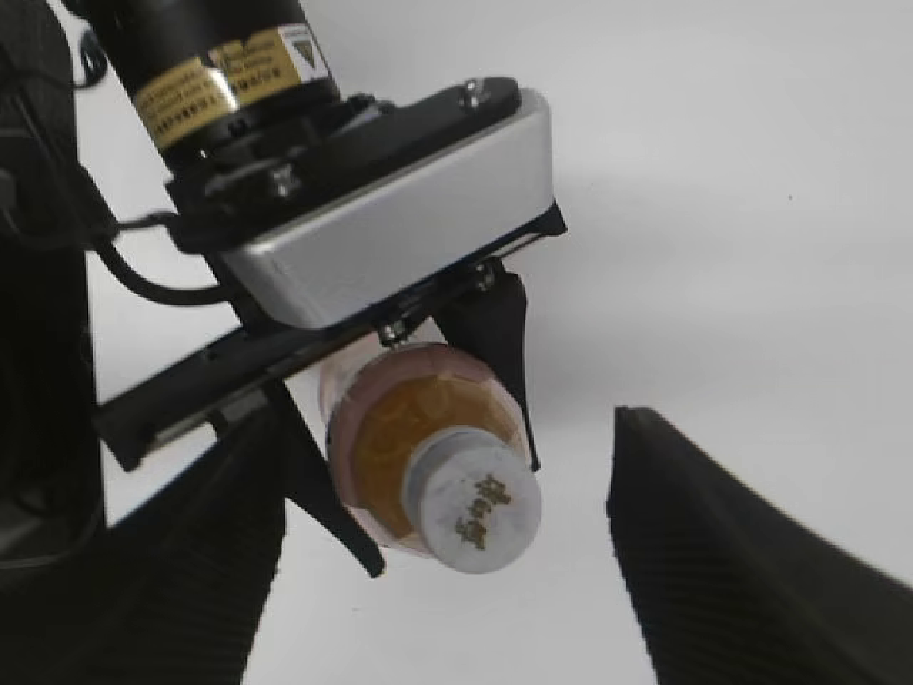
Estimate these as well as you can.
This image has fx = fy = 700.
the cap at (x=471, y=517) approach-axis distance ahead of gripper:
1.0 in
